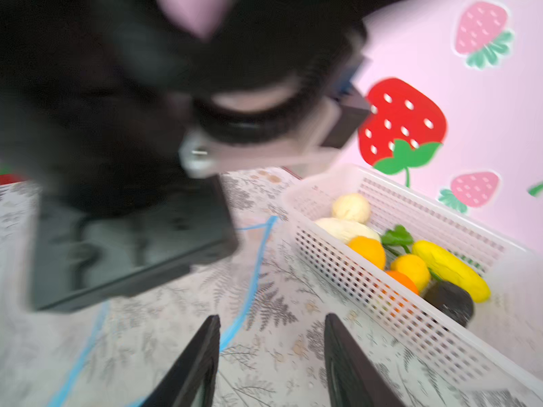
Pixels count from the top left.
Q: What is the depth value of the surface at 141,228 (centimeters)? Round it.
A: ~8 centimetres
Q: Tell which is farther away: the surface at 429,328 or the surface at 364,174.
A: the surface at 364,174
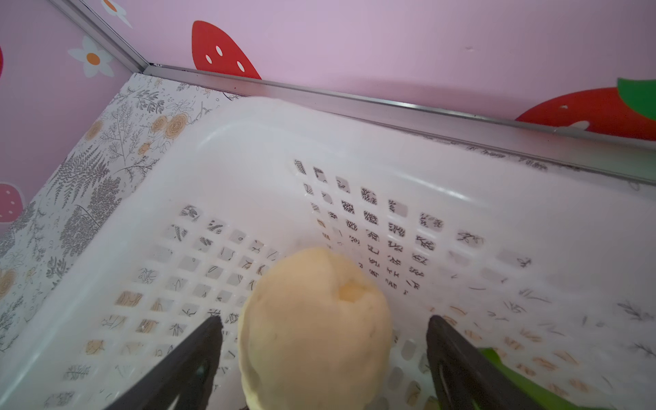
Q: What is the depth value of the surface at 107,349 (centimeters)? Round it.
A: ~10 centimetres
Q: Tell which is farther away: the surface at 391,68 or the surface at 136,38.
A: the surface at 136,38
